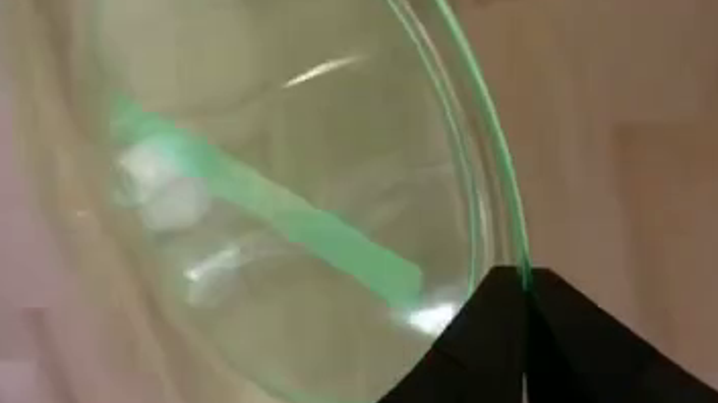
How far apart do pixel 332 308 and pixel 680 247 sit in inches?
4.12

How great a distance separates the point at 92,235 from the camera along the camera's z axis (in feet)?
0.840

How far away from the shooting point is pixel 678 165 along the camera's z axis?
0.141 metres

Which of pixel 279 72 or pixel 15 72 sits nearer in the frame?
pixel 279 72

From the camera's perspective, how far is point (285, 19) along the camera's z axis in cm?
18.3

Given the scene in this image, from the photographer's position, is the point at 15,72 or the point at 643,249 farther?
the point at 15,72

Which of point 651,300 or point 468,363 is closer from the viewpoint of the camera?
point 468,363

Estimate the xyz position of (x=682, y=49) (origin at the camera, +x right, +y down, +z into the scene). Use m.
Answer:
(0.071, -0.033, 0.134)

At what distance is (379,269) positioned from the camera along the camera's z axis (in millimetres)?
192

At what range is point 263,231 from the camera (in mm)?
211

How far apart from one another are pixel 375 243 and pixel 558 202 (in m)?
0.055

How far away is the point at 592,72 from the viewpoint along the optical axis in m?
0.146

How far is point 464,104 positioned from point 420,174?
0.90 inches

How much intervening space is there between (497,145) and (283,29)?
0.067 meters

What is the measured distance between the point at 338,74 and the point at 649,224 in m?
0.090

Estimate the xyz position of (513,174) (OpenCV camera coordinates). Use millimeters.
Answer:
(39, -7, 163)

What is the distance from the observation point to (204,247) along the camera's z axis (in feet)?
0.748

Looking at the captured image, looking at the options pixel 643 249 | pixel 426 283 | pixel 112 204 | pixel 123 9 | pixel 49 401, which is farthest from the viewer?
pixel 49 401

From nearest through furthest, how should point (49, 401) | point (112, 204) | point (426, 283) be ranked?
1. point (426, 283)
2. point (112, 204)
3. point (49, 401)

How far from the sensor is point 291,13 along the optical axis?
0.597 feet

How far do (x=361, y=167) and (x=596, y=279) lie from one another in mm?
70

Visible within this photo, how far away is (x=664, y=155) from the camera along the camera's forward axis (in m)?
0.143

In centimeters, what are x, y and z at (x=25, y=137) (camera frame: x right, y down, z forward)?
(-11.8, -2.3, 25.9)
